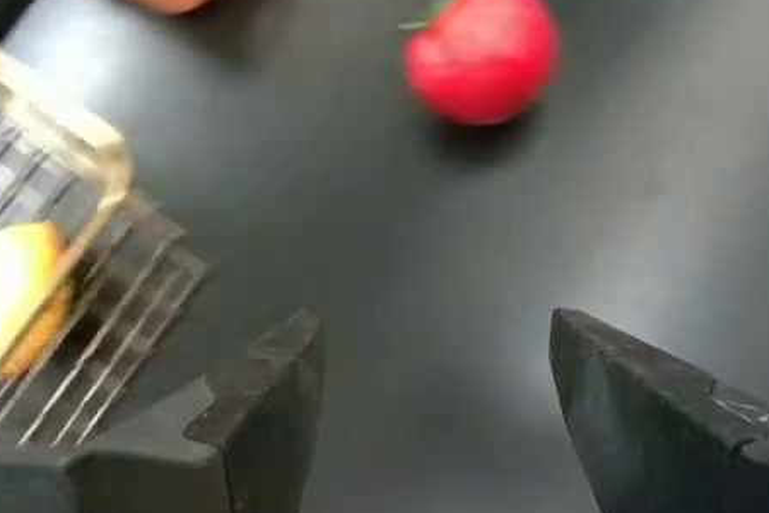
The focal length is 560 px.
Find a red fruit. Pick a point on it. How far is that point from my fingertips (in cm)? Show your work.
Where the fingertips would meet: pixel (440, 331), depth ~ 11.0 cm
Red fruit: pixel (481, 58), depth ~ 24.5 cm
Forward = object depth - fingertip depth = 24.5 - 11.0 = 13.5 cm
Right of the fingertips ~ 3.0 cm
Down from the fingertips ~ -9.7 cm
Distance = sqrt(forward**2 + right**2 + down**2) = sqrt(13.5**2 + 3.0**2 + (-9.7)**2) = 16.9 cm
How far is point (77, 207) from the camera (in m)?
0.33
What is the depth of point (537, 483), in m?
0.25
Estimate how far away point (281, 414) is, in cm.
7.8
